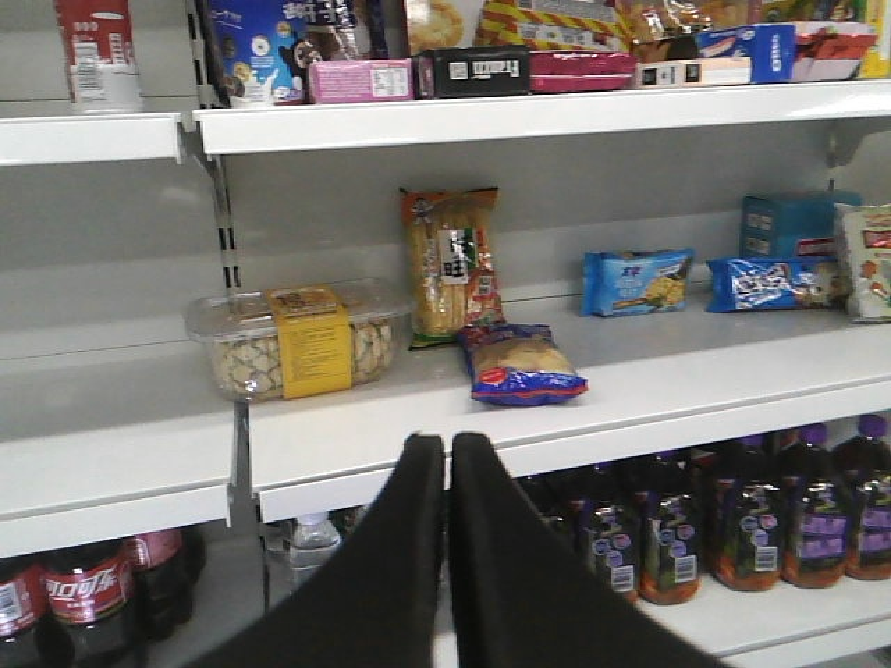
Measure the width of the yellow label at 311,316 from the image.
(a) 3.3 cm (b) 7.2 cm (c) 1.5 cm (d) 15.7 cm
b
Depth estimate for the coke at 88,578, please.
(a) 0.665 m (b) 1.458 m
a
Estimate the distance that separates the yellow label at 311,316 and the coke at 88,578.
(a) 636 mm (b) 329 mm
b
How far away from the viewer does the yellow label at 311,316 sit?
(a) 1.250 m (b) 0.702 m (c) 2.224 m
b
